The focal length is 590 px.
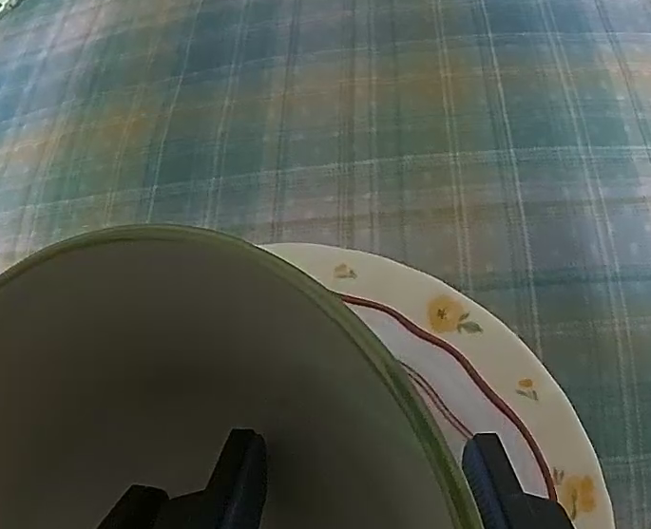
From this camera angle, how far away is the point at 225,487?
0.09 m

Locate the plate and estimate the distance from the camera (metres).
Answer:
(520, 401), 0.150 metres

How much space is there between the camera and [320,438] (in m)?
0.10

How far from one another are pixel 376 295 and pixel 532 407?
0.182 feet

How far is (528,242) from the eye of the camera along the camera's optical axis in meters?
0.22

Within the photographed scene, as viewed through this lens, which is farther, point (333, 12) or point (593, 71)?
point (333, 12)

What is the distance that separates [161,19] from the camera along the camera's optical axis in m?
0.33

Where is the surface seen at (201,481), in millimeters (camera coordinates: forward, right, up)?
(123, -28, -48)

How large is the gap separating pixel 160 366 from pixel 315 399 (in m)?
0.04

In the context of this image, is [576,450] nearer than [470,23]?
Yes

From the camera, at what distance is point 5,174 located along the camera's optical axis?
0.30m

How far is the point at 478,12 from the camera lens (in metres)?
0.28

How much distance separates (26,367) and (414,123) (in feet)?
0.64

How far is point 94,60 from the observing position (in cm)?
33.0

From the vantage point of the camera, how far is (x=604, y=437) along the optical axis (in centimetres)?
18.0

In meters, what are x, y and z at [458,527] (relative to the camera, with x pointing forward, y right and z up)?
(0.066, 0.016, -0.032)

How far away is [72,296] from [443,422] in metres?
0.10
